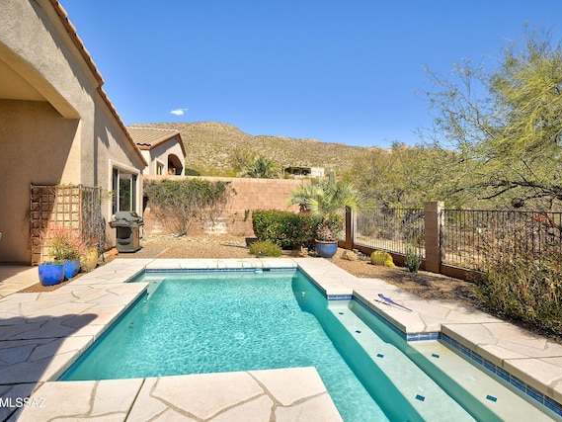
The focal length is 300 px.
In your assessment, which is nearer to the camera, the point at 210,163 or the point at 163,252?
the point at 163,252

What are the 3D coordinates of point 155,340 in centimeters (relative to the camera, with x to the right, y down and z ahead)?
(-205, 211, 479)

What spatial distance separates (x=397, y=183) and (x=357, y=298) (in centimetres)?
1221

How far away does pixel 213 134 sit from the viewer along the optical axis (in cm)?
5221

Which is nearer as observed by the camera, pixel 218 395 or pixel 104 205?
pixel 218 395

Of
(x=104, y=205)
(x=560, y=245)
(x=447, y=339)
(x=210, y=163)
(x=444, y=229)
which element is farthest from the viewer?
(x=210, y=163)

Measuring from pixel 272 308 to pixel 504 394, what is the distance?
13.2 ft

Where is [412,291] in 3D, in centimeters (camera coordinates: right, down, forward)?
(296, 180, 674)

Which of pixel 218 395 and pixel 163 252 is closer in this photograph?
pixel 218 395

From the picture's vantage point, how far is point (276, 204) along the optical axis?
16.6 metres

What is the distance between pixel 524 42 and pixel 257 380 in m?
7.45

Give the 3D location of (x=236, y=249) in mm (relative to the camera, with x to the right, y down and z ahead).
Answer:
(-1874, 1610, 12381)

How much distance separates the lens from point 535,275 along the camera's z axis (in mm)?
4870

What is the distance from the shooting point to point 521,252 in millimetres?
5698

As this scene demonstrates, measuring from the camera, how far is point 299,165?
139ft

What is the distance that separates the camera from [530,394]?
330 centimetres

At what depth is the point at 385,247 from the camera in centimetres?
1054

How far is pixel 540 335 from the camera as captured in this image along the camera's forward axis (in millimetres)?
4427

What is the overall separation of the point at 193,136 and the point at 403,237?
44244mm

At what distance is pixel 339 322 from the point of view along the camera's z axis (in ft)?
18.2

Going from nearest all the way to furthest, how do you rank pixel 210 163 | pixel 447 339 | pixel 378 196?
pixel 447 339, pixel 378 196, pixel 210 163

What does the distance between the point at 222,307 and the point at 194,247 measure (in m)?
6.71

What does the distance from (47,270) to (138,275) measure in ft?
6.92
